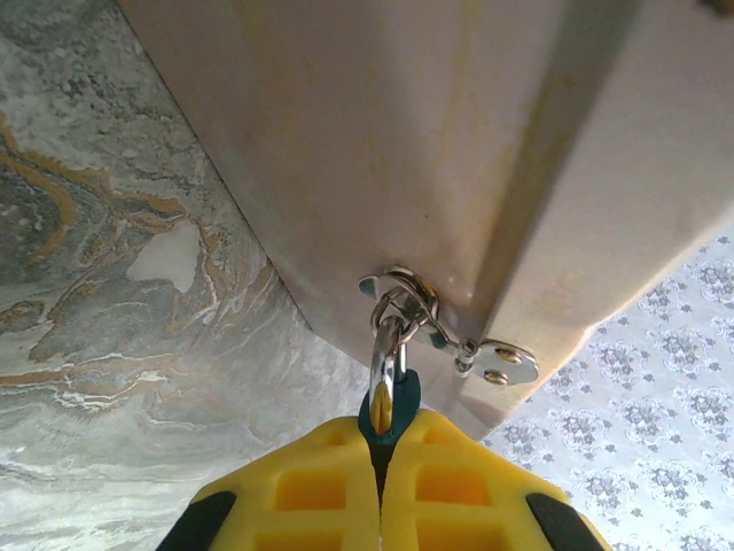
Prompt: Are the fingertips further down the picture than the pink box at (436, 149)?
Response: yes

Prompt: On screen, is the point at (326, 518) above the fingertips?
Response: no

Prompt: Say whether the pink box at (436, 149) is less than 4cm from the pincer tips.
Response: no

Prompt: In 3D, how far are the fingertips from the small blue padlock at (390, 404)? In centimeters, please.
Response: 1.3cm

